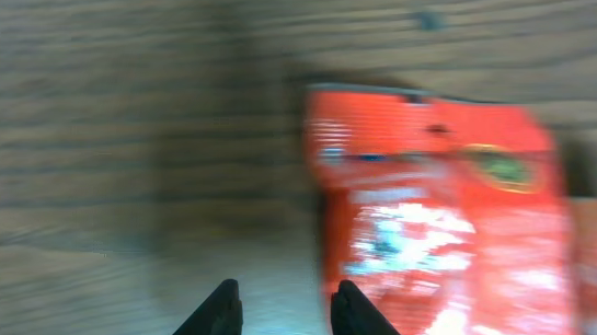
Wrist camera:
Camera distance of pixel 15,258? Tell me briefly.
That's 13.5cm.
Compared with pixel 243,31, is pixel 428,322 closer to the camera? Answer yes or no.
Yes
What distance is pixel 518,319 from the camera at? Tell me briefly.
That's 14.2cm.
How far is pixel 314,198 from me, looking through this camera? Tell me briefly.
Approximately 15.9cm.
What distance separates pixel 220,62 from the camera? Tell me briefly.
About 16.0cm.
How far is pixel 115,44 from me, looking through this camera? Tell me briefly.
It's roughly 15.3cm from the lens.
In three-dimensional space, how far apart are pixel 115,44 and pixel 220,62? Tell me briefly.
It's about 4.6cm.
Give me the direct distance from pixel 15,258 to pixel 518,319. Tell me briefly.
Around 20.2cm, point to point.
